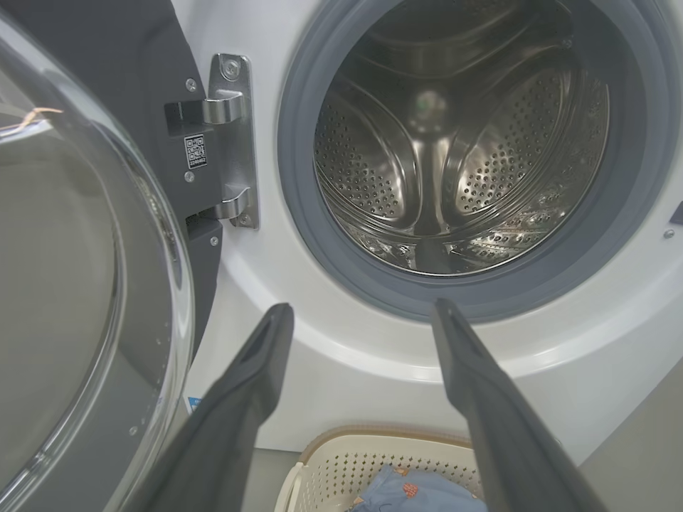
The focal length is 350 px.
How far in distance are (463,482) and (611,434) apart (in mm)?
210

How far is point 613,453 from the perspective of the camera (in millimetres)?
561

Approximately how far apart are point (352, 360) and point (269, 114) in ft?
0.877

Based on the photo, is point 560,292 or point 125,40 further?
point 560,292

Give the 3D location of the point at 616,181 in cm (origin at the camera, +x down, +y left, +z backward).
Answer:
(-6.5, -24.1, -28.8)

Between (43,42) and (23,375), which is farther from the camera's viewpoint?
(23,375)

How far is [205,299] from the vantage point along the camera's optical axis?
11.54 inches

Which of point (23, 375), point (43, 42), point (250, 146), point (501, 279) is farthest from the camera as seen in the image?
point (501, 279)

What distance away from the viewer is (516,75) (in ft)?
1.674

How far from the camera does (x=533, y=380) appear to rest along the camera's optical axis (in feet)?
1.276

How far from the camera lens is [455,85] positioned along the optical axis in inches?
20.92

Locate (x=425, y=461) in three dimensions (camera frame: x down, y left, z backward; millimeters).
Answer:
(264, -107, -450)

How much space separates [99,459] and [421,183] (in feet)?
1.824

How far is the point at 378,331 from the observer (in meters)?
0.389

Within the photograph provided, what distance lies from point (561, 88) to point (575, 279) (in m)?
0.344

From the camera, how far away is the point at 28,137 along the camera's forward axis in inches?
5.76

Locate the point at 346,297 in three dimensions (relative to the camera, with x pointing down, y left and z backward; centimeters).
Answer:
(4.2, -0.5, -36.5)

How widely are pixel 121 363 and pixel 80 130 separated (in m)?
0.145

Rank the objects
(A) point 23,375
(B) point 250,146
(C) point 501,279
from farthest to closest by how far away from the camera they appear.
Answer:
(C) point 501,279 → (B) point 250,146 → (A) point 23,375

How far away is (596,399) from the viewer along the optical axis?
1.323 ft

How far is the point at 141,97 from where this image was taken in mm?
184

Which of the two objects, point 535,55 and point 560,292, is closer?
point 560,292

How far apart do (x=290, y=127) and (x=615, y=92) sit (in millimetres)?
258
